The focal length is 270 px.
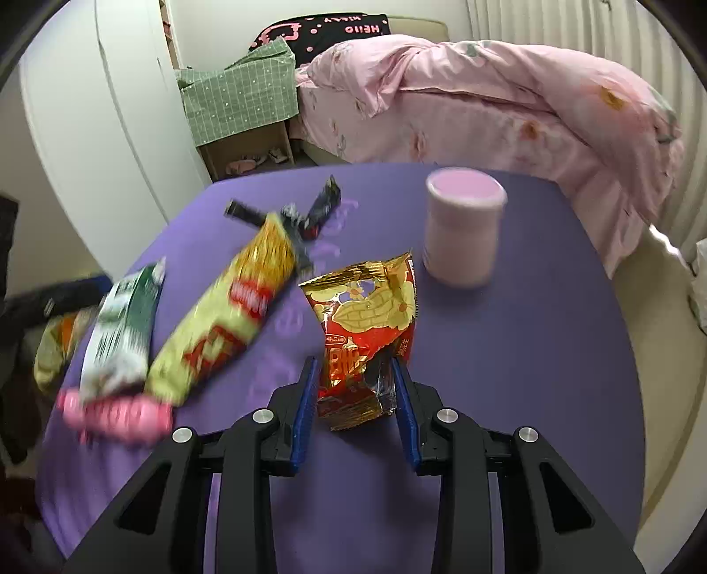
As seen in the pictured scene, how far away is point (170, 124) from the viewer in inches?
32.80

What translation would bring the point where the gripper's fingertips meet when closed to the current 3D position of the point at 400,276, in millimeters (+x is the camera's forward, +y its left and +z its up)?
(2, -22, 47)

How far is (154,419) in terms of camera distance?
0.125 meters

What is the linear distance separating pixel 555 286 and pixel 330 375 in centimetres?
17.6

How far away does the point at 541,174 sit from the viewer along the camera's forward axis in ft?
0.971

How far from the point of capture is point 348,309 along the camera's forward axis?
0.423ft

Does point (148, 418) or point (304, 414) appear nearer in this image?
point (304, 414)

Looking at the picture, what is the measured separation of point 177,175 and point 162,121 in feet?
0.877

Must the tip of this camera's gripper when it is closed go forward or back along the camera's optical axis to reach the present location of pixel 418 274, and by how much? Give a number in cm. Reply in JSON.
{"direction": "forward", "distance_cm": 6.5}

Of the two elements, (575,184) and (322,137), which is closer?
(575,184)

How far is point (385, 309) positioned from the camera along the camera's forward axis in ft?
0.416

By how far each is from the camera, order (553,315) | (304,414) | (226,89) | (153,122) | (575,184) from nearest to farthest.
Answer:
(304,414), (553,315), (575,184), (153,122), (226,89)

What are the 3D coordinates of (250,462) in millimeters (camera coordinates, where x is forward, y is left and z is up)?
(57, 26, -42)

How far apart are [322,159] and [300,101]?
1.361 feet

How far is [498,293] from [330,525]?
0.176m

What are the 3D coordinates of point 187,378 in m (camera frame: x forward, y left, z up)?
(0.144, 0.103, -0.051)

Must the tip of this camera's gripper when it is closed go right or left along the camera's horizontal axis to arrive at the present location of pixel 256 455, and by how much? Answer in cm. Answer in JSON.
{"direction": "left", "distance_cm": 2.6}

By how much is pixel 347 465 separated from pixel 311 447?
2.1cm

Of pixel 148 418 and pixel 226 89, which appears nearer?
pixel 148 418

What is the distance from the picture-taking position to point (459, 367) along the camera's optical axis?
14.4 cm

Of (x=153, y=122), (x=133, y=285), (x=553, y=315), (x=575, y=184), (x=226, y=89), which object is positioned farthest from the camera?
(x=226, y=89)

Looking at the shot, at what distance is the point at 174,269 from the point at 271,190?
0.521 feet

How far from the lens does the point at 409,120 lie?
0.526 meters

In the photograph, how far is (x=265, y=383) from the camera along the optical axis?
0.155 metres

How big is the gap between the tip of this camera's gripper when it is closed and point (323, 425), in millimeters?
36

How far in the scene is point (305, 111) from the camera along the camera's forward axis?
49.96 inches

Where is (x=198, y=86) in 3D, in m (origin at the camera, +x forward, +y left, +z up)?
(1.057, 0.911, 1.250)
